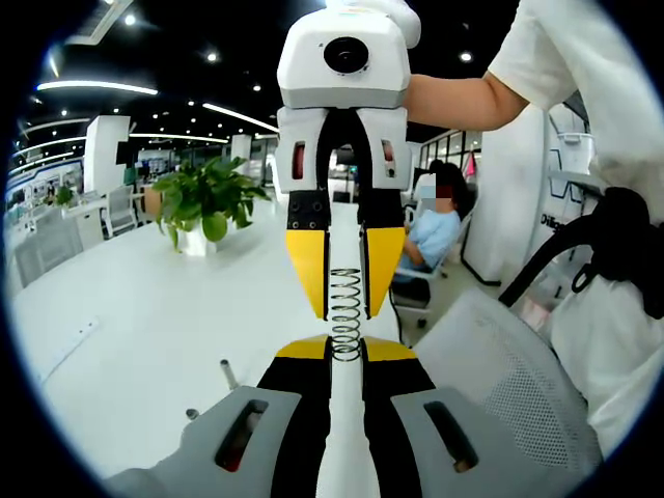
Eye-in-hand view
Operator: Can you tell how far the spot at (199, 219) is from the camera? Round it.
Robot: 0.51m.
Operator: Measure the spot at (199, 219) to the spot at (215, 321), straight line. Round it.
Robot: 0.32m.
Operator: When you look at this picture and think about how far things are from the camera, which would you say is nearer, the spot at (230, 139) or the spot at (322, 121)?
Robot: The spot at (322, 121).
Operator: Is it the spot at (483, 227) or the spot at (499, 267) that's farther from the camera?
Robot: The spot at (483, 227).
